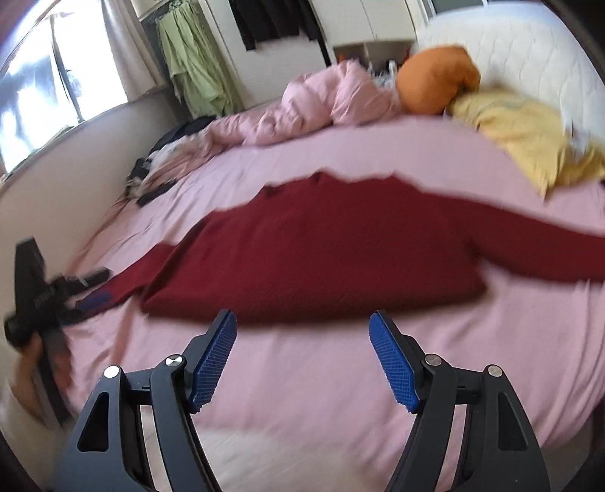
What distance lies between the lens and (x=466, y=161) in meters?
0.395

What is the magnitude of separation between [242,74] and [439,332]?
70.71 inches

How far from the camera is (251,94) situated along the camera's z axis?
4.483 feet

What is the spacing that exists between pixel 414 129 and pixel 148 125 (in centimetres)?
159.9

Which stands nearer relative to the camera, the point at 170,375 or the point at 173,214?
the point at 170,375

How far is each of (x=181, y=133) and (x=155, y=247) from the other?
0.897m

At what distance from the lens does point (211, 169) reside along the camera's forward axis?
2.804ft

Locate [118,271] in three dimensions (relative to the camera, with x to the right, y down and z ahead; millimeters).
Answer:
(-539, 51, 529)

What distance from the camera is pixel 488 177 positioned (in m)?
0.336

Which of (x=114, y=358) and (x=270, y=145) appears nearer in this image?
(x=114, y=358)

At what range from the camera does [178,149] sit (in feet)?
3.084

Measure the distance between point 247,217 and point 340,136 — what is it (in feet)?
1.485

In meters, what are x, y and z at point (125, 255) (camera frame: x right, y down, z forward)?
(-0.555, 0.005, 0.580)

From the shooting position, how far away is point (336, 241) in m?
0.317

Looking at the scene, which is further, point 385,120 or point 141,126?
point 141,126

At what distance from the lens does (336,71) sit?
0.703 m

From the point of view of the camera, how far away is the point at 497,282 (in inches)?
7.99

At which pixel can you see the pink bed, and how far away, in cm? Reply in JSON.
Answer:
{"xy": [340, 379], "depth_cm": 20.3}
